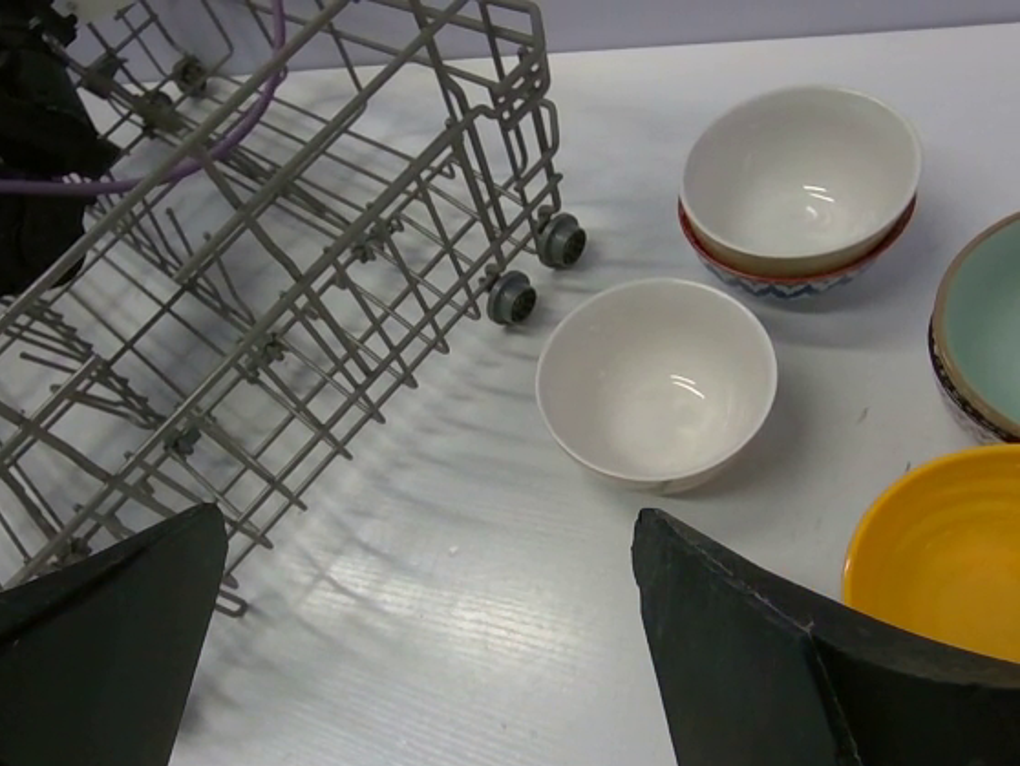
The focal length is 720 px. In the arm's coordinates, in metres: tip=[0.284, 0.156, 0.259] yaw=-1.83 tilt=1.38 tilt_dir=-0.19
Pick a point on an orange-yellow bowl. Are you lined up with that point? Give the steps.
Orange-yellow bowl: at (933, 558)
Going straight down, the gripper lands at: (605, 693)
Offset right in the picture ≈ 0.145 m
Offset up in the picture ≈ 0.039 m
Picture right, in the arm's axes = (cos(yaw), sin(yaw)) = (cos(-1.83), sin(-1.83)) = (-0.256, -0.967)
Picture up, in the arm's axes = (-sin(yaw), cos(yaw)) = (0.967, -0.256)
Move = offset right * picture right + offset up * picture up = 0.145 * (-0.256, -0.967) + 0.039 * (0.967, -0.256) = (0.001, -0.150) m
New position = tip + move = (0.284, 0.156) + (0.001, -0.150) = (0.285, 0.006) m
Distance to move = sqrt(0.001^2 + (-0.150)^2) = 0.150 m
Lined up (within 0.02 m)? 0.150 >= 0.02, so no
